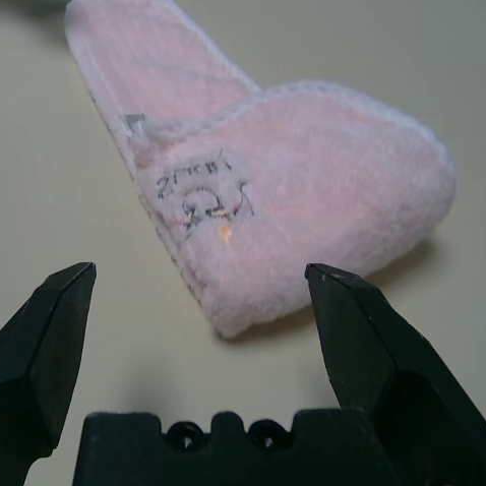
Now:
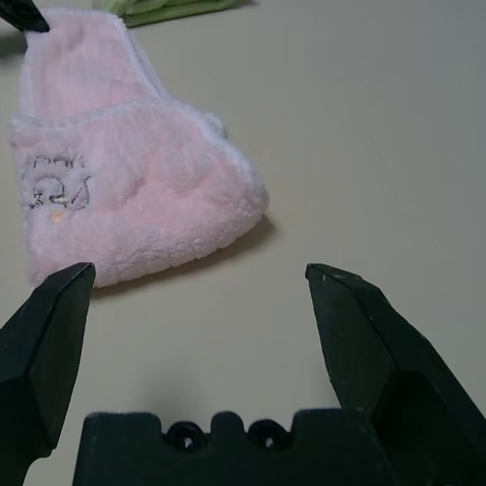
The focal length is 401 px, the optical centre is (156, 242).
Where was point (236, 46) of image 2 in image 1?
[309, 40]
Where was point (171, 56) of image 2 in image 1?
[245, 47]
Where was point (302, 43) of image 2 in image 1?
[375, 41]
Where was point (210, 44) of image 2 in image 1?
[282, 36]
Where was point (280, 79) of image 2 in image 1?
[367, 81]
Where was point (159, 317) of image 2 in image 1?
hidden
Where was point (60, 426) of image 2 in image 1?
on the gripper
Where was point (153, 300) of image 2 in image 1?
hidden
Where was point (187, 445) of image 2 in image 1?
on the gripper
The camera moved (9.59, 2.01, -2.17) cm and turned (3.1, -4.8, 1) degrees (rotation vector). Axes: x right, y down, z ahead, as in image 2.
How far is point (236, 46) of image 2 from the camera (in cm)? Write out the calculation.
In image 1: (309, 40)
Lens distortion: small
With the camera's turn undone = (309, 40) rotated by (-3.1, 4.8, -1) degrees = (341, 57)
Shift in x = 341 - 236 = 105 px
Pixels from centre = 341 - 156 = 185 px
Depth = (focal length * move right - pixels from centre * move ahead) / shift = (401 * 9.59 - 185 * (-2.17)) / 105 = (3845.59 - (-401.45)) / 105 = 4247.04 / 105 = 40.4 cm
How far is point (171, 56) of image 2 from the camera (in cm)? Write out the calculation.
In image 1: (245, 47)
Lens distortion: small
With the camera's turn undone = (245, 47) rotated by (-3.1, 4.8, -1) degrees = (275, 67)
Shift in x = 275 - 171 = 104 px
Pixels from centre = 275 - 156 = 119 px
Depth = (focal length * move right - pixels from centre * move ahead) / shift = (401 * 9.59 - 119 * (-2.17)) / 104 = (3845.59 - (-258.23)) / 104 = 4103.82 / 104 = 39.5 cm
